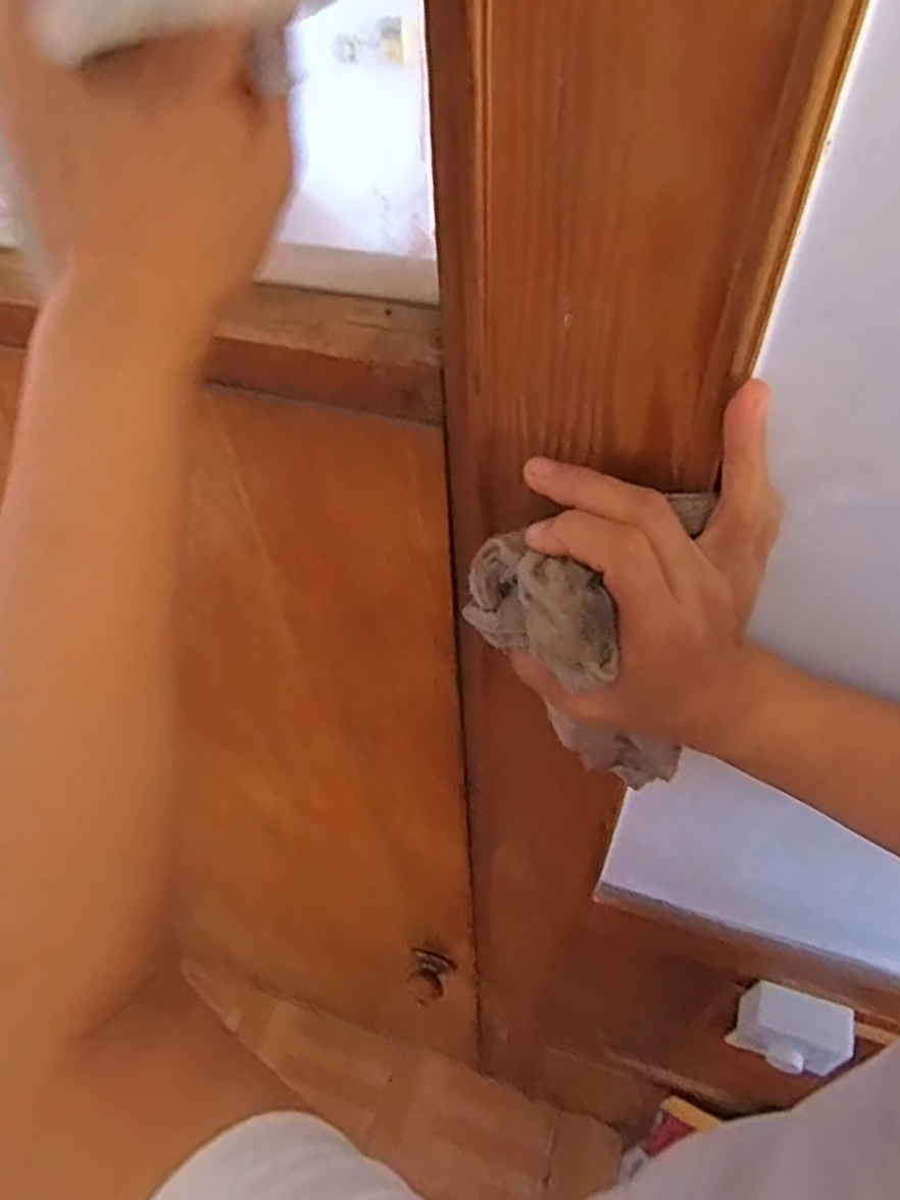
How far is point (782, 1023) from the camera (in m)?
0.728
